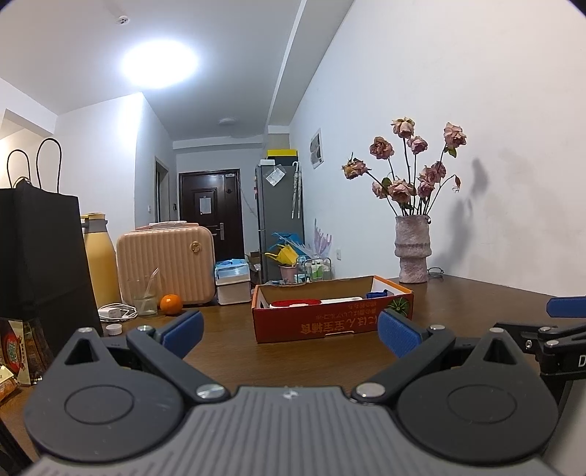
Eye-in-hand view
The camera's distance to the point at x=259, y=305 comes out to 0.6 metres.
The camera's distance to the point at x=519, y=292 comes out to 0.6 metres.
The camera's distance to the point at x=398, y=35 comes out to 1.0 metres.
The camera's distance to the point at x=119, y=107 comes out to 2.5 metres.
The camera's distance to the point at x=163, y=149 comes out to 3.8 metres.
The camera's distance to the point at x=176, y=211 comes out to 4.6 metres.
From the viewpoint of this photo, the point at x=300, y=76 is 2.5 metres away.
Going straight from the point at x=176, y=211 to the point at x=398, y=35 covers 4.5 metres.
